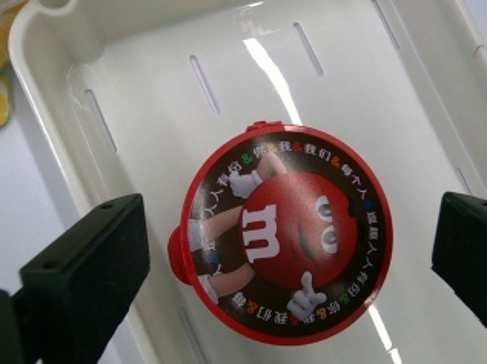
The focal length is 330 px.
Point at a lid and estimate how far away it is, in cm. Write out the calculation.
Pixel: (280, 243)
Edge pixels: (202, 169), (370, 300)
Span in pixels = √((370 - 202)² + (300 - 169)²) = 213 px
True span ≈ 6.2 cm
Distance = focal length · true span / span in pixels = 330 · 6.2 / 213 = 9.6 cm
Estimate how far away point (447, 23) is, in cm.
17.8
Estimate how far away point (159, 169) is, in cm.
16.7
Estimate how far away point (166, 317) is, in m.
0.156
